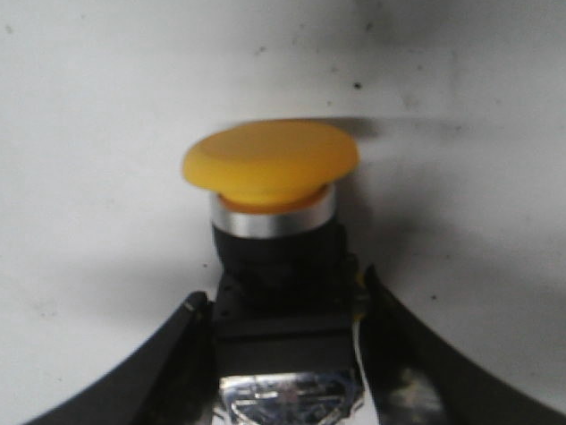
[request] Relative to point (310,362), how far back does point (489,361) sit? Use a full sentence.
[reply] The distance from the camera to point (489,361) exceeds that to point (310,362) by 1.3 inches.
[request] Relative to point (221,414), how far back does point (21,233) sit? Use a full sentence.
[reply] The distance from the camera to point (21,233) exceeds that to point (221,414) by 1.1 inches.
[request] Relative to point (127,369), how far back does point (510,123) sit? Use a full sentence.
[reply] The distance from the camera to point (510,123) exceeds that to point (127,369) by 1.1 inches.
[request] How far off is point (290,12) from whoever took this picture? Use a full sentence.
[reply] From the lens, point (290,12) is about 4.1 inches away.
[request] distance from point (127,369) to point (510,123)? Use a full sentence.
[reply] A string stretched from point (127,369) to point (510,123) would measure 3.9 inches.
